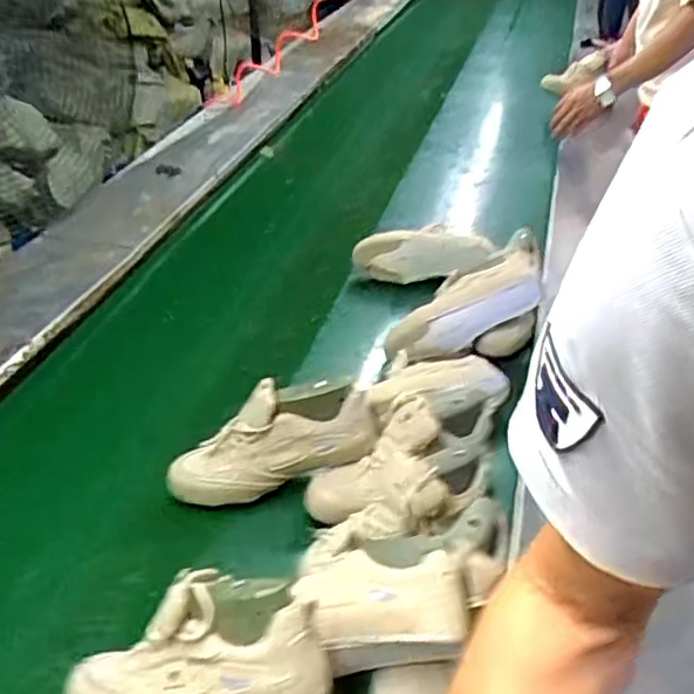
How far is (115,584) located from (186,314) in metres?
0.530

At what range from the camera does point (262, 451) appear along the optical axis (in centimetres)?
92.9

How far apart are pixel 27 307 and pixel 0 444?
11.42 inches

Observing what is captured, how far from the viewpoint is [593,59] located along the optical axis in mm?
1984

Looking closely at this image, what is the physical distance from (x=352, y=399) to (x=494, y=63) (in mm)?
2111

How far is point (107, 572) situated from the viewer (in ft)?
2.950

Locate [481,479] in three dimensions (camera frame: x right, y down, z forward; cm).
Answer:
(16.9, 16.6, 91.7)

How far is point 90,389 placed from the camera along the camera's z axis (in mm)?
1153

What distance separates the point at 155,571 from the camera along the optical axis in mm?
917

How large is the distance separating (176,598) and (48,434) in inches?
19.66

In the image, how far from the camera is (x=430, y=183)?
1.730 m

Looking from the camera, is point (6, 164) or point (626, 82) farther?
point (6, 164)

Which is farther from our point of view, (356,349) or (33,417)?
(356,349)

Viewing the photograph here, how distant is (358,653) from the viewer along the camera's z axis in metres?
0.720

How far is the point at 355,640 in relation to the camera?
27.91 inches

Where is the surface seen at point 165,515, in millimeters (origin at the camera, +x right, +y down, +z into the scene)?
(-251, 233, 1015)

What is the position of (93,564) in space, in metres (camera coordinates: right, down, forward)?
(-0.313, 0.268, 0.906)

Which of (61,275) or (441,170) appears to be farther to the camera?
(441,170)

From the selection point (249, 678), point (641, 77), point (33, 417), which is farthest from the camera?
point (641, 77)

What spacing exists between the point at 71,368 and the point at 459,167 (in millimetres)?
1044

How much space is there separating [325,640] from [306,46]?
1918 mm

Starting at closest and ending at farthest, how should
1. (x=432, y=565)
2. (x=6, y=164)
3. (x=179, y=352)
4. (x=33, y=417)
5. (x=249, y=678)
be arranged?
(x=249, y=678), (x=432, y=565), (x=33, y=417), (x=179, y=352), (x=6, y=164)

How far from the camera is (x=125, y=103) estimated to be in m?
2.591
